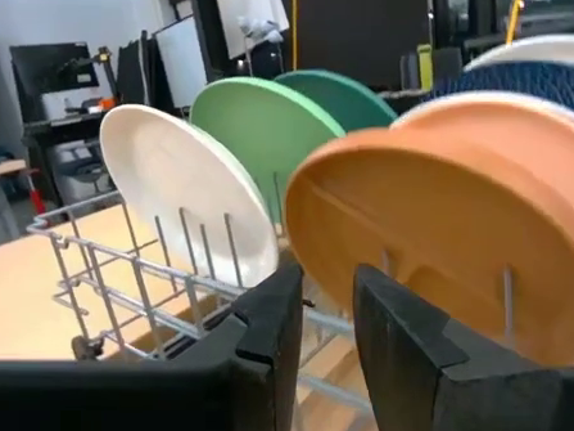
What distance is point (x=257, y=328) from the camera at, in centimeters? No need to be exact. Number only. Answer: 7
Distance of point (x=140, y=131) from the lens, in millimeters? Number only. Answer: 360
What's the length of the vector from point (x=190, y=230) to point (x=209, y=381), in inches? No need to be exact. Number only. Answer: 15
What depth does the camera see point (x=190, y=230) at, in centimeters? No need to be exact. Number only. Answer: 40
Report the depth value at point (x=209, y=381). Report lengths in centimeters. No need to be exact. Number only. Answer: 4
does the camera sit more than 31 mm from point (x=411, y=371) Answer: yes
